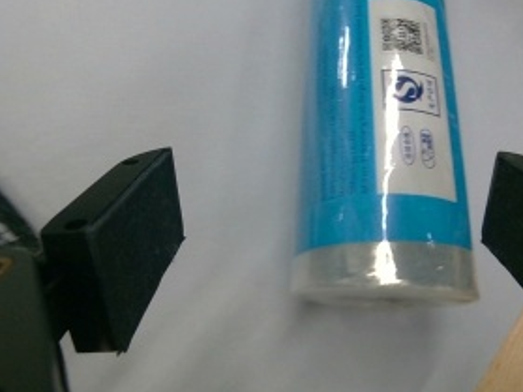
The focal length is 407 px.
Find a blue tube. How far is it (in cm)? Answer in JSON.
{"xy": [383, 128], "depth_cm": 12.7}
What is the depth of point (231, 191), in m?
0.172
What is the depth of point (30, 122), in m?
0.178
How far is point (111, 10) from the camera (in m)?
0.204
